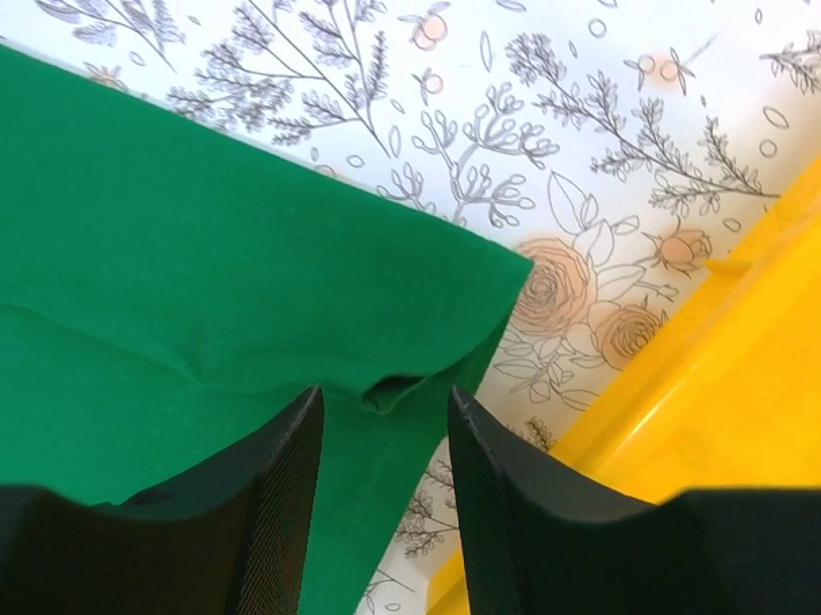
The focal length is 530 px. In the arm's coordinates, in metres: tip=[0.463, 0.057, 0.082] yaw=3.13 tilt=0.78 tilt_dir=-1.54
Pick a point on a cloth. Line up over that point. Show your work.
Cloth: pixel (161, 277)
Spot straight below the gripper: (391, 365)
Error right in the image ≈ -0.092 m
Error up in the image ≈ 0.034 m
Image right, in the arm's axes = (cos(yaw), sin(yaw)) = (cos(3.13), sin(3.13)) = (-1.000, 0.012)
Image up, in the arm's axes = (-sin(yaw), cos(yaw)) = (-0.012, -1.000)
Move = error right · image right + error up · image up = -0.092 · (-1.000, 0.012) + 0.034 · (-0.012, -1.000) = (0.092, -0.035) m
Goal = tip + move = (0.463, 0.057) + (0.092, -0.035) = (0.555, 0.022) m
Length of the move = √(0.092² + (-0.035)²) = 0.098 m
Lined up to begin with (within 0.02 m)? 0.098 ≥ 0.02, so no
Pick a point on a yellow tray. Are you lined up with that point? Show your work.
Yellow tray: pixel (726, 415)
Spot straight below the gripper: (391, 365)
Error right in the image ≈ 0.135 m
Error up in the image ≈ -0.020 m
Image right, in the arm's axes = (cos(yaw), sin(yaw)) = (cos(3.13), sin(3.13)) = (-1.000, 0.012)
Image up, in the arm's axes = (-sin(yaw), cos(yaw)) = (-0.012, -1.000)
Move = error right · image right + error up · image up = 0.135 · (-1.000, 0.012) + (-0.020) · (-0.012, -1.000) = (-0.135, 0.022) m
Goal = tip + move = (0.463, 0.057) + (-0.135, 0.022) = (0.328, 0.079) m
Length of the move = √((-0.135)² + 0.022²) = 0.137 m
Lined up (within 0.02 m)? 0.137 ≥ 0.02, so no
